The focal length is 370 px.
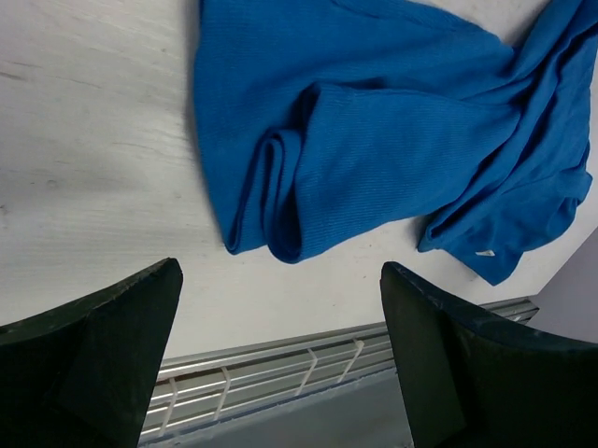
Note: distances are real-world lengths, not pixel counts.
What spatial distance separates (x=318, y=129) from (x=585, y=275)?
0.722m

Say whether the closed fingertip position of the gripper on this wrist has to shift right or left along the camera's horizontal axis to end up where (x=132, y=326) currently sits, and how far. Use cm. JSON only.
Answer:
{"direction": "left", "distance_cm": 4.1}

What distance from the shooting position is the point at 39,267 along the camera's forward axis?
0.173 m

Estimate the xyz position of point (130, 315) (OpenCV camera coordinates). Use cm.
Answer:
(-4.6, 2.5, 10.5)

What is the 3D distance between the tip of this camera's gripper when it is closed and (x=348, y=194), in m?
0.076

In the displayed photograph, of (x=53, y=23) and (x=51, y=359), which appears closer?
(x=51, y=359)

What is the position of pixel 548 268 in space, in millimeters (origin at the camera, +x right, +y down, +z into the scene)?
(444, 71, 629)

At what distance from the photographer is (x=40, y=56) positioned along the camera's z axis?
0.418ft

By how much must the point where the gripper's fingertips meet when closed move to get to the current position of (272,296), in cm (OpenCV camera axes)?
(-0.9, 3.5, 12.9)

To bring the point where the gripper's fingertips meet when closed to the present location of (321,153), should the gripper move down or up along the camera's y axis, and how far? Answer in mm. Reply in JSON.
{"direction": "up", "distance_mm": 56}

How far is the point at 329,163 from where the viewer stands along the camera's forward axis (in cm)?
20.0

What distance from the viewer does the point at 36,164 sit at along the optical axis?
14.7 cm

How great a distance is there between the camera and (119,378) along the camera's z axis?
0.099m

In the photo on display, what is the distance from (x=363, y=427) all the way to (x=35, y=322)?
555 millimetres

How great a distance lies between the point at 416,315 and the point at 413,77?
0.155m

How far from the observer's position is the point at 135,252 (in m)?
0.195

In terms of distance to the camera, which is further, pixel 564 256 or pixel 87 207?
pixel 564 256

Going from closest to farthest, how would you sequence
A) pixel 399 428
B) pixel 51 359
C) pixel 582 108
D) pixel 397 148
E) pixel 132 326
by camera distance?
pixel 51 359, pixel 132 326, pixel 397 148, pixel 582 108, pixel 399 428

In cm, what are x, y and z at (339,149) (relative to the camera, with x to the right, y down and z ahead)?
(2.6, -4.2, 19.8)

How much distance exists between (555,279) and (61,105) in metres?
0.831

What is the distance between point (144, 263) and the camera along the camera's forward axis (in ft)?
0.660

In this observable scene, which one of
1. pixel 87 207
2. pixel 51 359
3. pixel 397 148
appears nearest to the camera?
pixel 51 359

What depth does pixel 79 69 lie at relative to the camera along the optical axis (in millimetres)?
135

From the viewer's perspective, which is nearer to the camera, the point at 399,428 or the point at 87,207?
the point at 87,207

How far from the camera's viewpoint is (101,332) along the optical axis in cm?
8.9

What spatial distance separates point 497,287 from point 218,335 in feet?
1.495

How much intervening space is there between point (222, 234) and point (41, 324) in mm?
130
